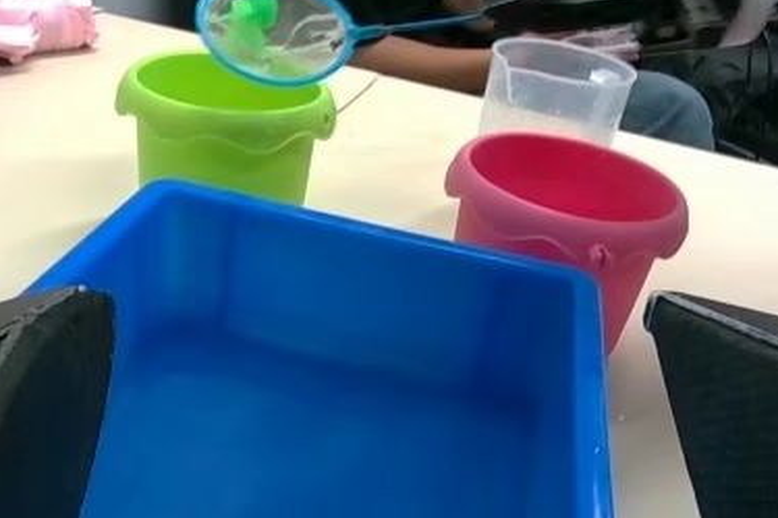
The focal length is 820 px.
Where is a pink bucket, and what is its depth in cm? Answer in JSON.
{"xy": [575, 197], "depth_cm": 39.2}
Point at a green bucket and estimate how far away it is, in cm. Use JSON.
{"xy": [216, 127], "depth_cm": 38.1}
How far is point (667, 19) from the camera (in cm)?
37.3
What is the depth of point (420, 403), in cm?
34.0
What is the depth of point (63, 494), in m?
0.08
